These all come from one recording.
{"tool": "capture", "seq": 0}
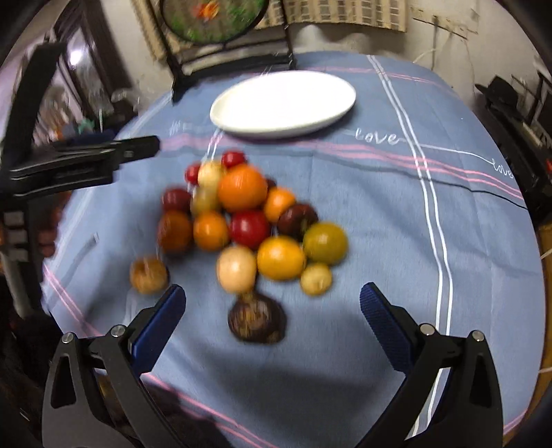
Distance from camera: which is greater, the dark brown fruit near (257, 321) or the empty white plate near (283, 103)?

The empty white plate

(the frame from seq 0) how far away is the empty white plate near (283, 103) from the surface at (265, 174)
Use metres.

Approximately 0.183 m

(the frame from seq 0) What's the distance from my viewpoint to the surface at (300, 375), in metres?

Approximately 0.137 m

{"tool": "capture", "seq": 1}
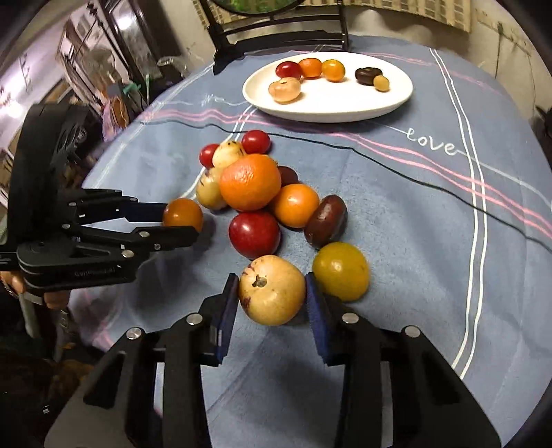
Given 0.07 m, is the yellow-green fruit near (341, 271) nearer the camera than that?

No

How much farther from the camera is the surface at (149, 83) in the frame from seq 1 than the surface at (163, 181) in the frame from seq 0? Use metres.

0.962 m

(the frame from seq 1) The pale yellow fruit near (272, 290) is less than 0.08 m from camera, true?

No

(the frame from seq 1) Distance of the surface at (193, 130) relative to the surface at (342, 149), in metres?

Approximately 0.237 m

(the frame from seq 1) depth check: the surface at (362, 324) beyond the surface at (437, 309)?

No

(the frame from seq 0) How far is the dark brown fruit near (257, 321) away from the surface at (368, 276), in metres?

Approximately 0.103 m

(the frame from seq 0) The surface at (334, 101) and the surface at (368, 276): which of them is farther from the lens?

The surface at (334, 101)

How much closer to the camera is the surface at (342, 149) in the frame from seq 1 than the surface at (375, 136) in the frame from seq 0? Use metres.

0.061 m

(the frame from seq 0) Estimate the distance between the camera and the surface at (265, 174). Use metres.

Approximately 0.260 m

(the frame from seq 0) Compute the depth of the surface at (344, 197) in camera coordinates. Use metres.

Approximately 0.217 m

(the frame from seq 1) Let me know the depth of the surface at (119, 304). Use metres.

Approximately 0.177 m

